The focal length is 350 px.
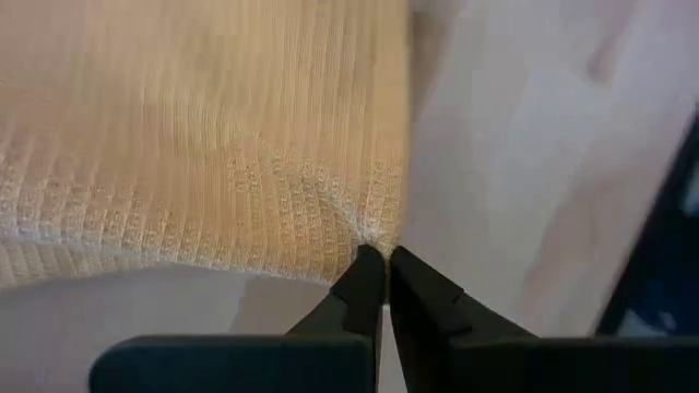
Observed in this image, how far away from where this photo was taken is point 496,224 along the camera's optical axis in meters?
0.191

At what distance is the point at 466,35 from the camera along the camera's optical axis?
162 mm

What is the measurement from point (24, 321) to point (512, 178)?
0.769 feet

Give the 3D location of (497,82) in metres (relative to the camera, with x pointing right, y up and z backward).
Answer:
(0.070, 0.057, -0.171)

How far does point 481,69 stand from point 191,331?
18.5cm

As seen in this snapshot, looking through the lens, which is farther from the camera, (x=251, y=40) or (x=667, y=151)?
(x=667, y=151)

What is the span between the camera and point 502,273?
0.200 m

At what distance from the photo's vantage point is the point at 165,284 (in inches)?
6.20

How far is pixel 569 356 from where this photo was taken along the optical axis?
3.5cm

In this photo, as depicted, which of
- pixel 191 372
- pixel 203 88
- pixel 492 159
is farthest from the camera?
pixel 492 159

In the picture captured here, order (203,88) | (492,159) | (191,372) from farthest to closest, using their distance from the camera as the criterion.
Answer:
(492,159)
(203,88)
(191,372)

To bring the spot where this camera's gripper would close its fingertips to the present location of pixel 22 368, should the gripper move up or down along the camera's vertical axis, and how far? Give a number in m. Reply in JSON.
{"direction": "down", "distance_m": 0.054}

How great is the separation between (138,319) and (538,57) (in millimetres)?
227

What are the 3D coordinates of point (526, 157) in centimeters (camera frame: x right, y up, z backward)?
(9.2, 2.2, -18.5)

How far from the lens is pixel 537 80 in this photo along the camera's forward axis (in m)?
0.176

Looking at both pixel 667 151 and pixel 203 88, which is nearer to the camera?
pixel 203 88

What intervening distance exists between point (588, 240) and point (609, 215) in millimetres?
19

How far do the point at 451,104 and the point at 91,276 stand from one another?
0.582 ft

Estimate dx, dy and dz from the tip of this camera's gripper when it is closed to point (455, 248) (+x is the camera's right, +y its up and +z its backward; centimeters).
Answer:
(4.5, -0.7, -7.9)

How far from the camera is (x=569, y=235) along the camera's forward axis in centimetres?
20.4

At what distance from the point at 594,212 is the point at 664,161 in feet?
0.172

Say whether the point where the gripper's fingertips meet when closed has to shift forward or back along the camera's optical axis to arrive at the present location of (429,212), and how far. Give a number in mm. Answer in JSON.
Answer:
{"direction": "forward", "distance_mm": 70}

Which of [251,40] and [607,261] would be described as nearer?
[251,40]

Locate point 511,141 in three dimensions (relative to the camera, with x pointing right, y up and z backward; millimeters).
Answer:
(82, 30, -181)

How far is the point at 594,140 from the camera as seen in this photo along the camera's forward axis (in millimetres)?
192

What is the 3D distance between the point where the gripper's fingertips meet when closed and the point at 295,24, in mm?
96

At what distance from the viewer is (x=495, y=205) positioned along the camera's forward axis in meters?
0.187
